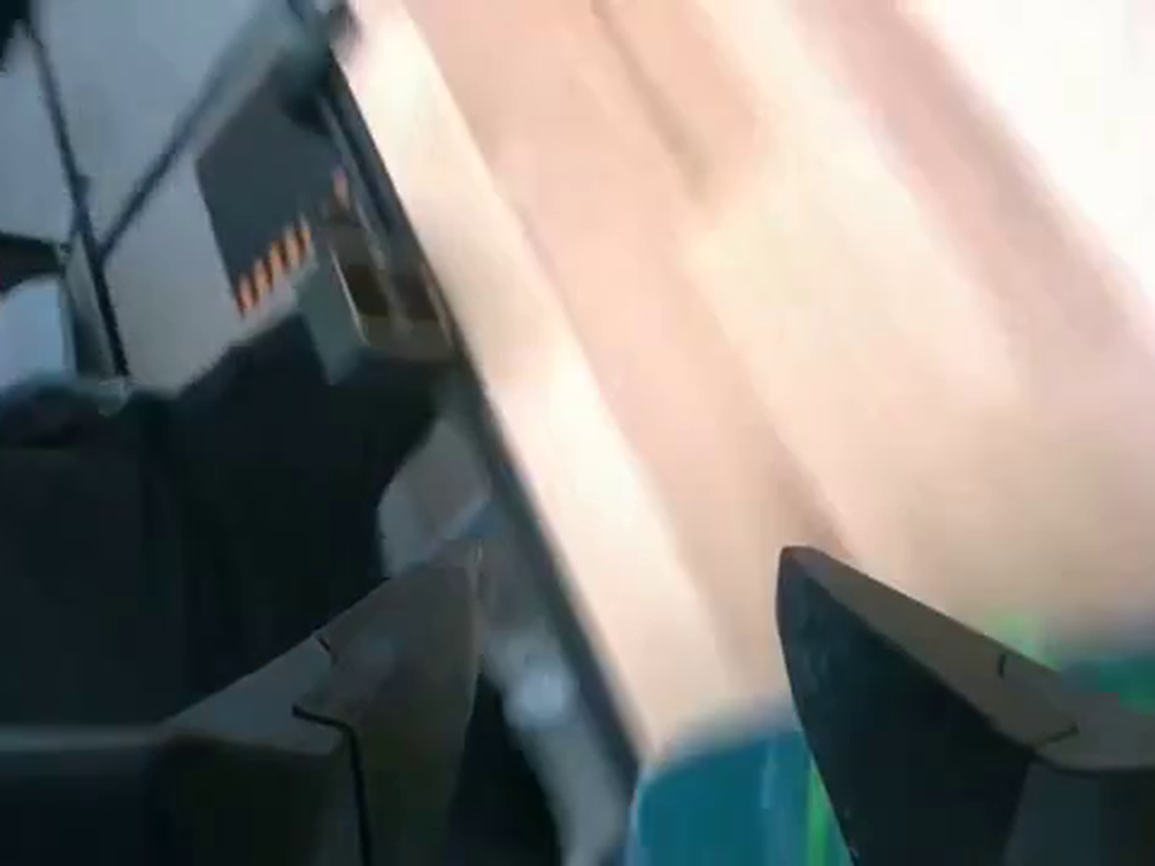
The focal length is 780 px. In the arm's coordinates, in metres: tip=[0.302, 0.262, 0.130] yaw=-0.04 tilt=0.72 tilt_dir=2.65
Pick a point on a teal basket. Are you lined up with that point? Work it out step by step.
Teal basket: at (718, 802)
Where the gripper would land if it went straight down: (906, 480)
Error right in the image ≈ -0.036 m
Error up in the image ≈ -0.090 m
Image right, in the arm's axes = (cos(yaw), sin(yaw)) = (cos(-0.04), sin(-0.04)) = (0.999, -0.040)
Image up, in the arm's axes = (-sin(yaw), cos(yaw)) = (0.040, 0.999)
Move = error right * image right + error up * image up = -0.036 * (0.999, -0.040) + (-0.090) * (0.040, 0.999) = (-0.040, -0.088) m
Goal = tip + move = (0.302, 0.262) + (-0.040, -0.088) = (0.262, 0.174) m
Distance to move = sqrt((-0.040)^2 + (-0.088)^2) = 0.097 m
Lined up (within 0.02 m)? 0.097 >= 0.02, so no
